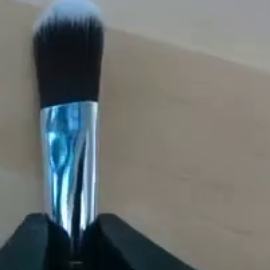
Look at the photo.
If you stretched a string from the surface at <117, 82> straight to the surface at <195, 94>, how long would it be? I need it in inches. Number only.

0.8

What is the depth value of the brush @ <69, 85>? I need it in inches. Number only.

3.9

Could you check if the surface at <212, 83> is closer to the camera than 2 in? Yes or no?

No

